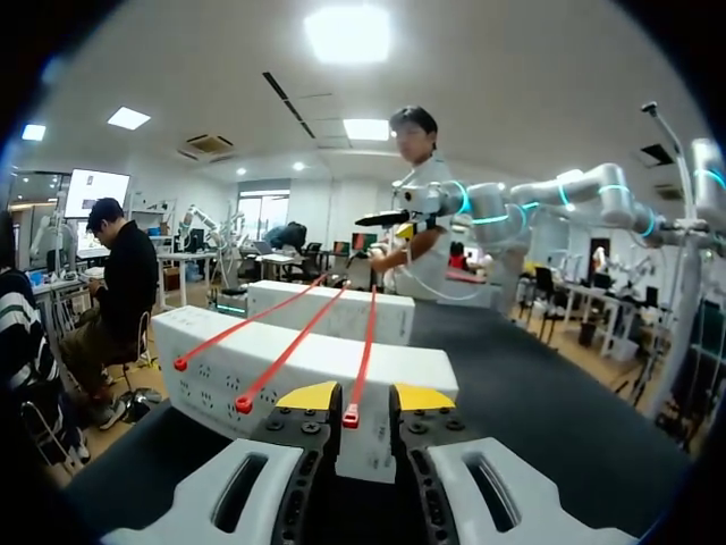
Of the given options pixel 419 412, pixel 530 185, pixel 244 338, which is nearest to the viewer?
pixel 419 412

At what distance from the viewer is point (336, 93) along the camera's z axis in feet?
6.604

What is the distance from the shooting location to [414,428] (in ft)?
0.222

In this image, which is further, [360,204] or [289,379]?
[360,204]

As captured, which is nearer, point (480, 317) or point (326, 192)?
point (480, 317)

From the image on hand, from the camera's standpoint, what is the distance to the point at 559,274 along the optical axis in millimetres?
3961

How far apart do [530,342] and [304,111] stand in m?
3.189

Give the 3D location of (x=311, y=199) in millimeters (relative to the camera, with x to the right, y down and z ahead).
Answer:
(-1280, -1833, 5089)

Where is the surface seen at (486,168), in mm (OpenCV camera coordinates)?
(2160, -2061, 3693)

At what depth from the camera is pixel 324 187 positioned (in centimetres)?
502.7

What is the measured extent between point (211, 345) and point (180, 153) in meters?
4.849

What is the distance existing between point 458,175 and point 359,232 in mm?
2448

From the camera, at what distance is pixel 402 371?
15.1 cm

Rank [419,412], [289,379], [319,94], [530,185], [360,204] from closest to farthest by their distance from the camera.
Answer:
[419,412] < [289,379] < [530,185] < [319,94] < [360,204]

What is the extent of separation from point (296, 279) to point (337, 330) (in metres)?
2.918

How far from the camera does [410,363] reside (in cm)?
16.3

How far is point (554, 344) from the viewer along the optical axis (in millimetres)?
2359

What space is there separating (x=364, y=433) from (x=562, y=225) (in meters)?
6.338

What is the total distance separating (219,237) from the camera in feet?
7.695

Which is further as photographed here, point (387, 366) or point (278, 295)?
point (278, 295)

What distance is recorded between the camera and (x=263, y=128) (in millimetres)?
2719

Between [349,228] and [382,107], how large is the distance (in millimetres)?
3031

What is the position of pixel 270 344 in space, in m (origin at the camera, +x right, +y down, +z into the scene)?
(-0.075, 0.049, 0.170)
